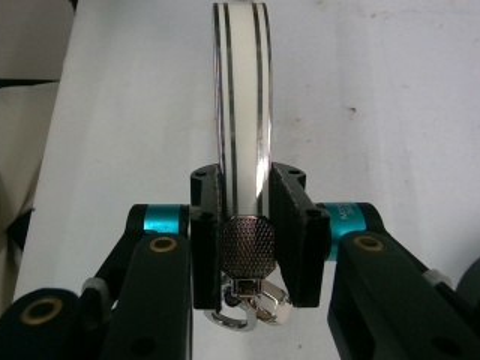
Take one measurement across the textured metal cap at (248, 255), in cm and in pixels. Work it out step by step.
True size ≈ 1.8 cm
Edges: (248, 216), (248, 278)
Apparent size = 278 - 216 = 62 px
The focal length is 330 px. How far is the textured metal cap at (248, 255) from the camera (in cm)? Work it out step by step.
Distance = focal length * true size / apparent size = 330 * 1.8 / 62 = 9.6 cm
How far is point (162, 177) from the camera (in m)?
0.26
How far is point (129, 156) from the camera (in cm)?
26.5
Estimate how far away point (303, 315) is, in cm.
22.5
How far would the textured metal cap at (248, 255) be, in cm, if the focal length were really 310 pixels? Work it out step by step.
Distance = focal length * true size / apparent size = 310 * 1.8 / 62 = 9.0 cm
